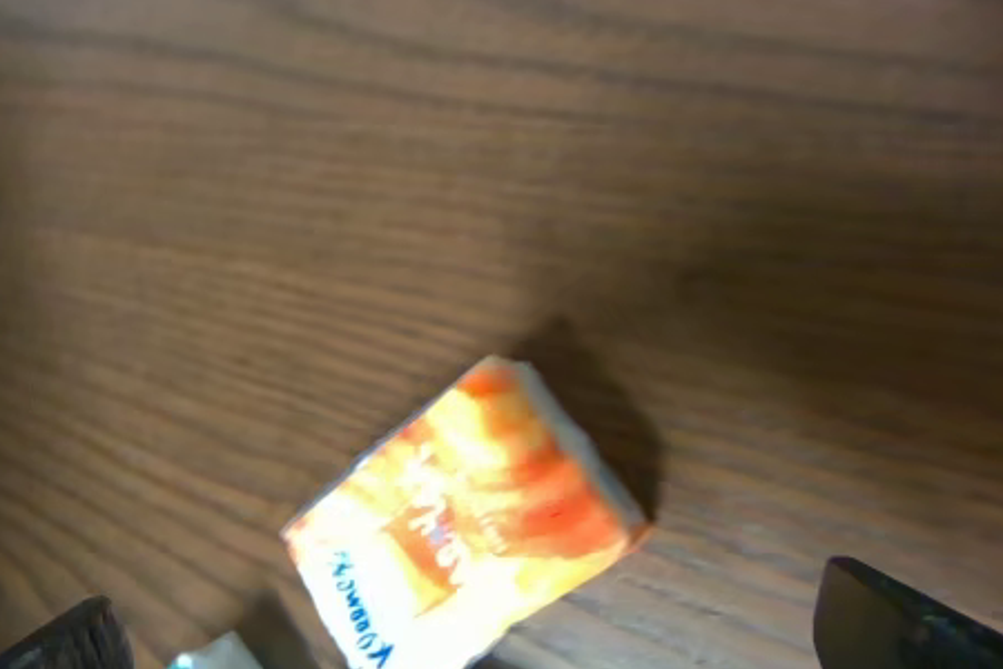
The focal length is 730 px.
**Estimate how far from the lens the orange packet at 480,516 is. Roughly is fine.**
16 cm.

**How long do you think the orange packet at 480,516 is? Roughly is fine.**
8 cm.

**How much jaw opening does the orange packet at 480,516 require? Roughly is fine.**
5 cm.

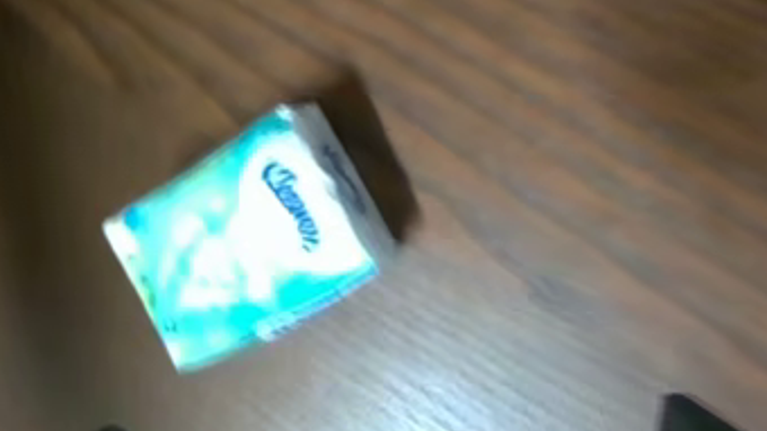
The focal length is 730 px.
**Estimate how far from the lens the teal packet at 256,238 is. Roughly is fine.**
21 cm.

**How much jaw opening does the teal packet at 256,238 require? Roughly is fine.**
8 cm.

